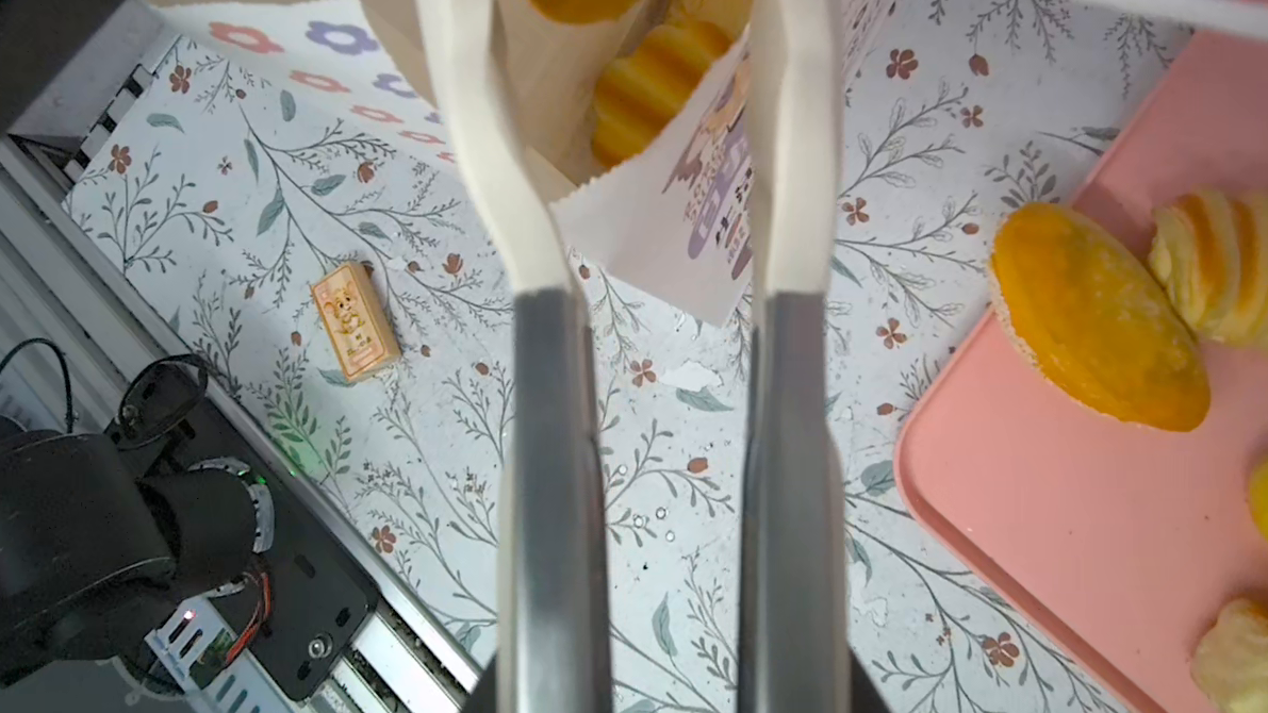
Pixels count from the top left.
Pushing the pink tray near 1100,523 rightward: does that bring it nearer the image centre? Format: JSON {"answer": "no"}
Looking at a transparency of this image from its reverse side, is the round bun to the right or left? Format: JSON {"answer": "left"}
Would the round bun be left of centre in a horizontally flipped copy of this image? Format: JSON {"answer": "yes"}
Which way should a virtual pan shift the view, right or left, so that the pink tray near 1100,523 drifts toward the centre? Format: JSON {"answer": "right"}
